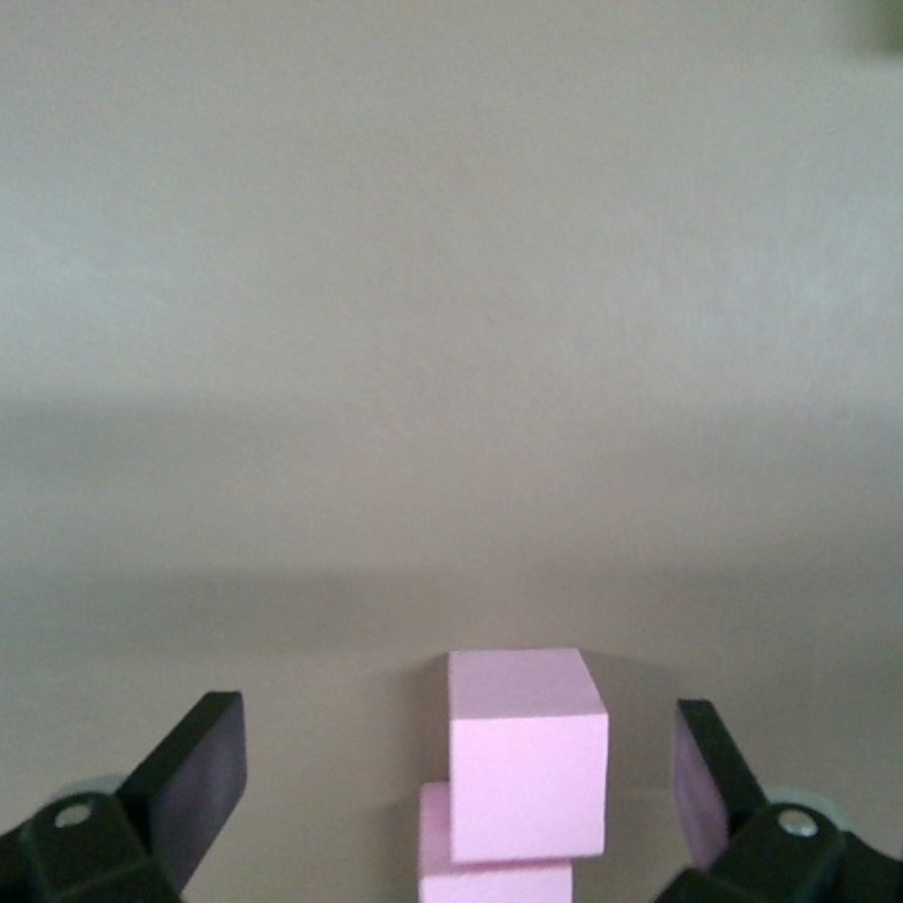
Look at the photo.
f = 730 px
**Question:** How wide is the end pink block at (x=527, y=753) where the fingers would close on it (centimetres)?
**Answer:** Approximately 5.7 centimetres.

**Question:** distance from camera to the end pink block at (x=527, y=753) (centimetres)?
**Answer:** Close to 25.8 centimetres.

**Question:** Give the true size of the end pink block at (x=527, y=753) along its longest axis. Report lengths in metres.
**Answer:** Approximately 0.081 metres.

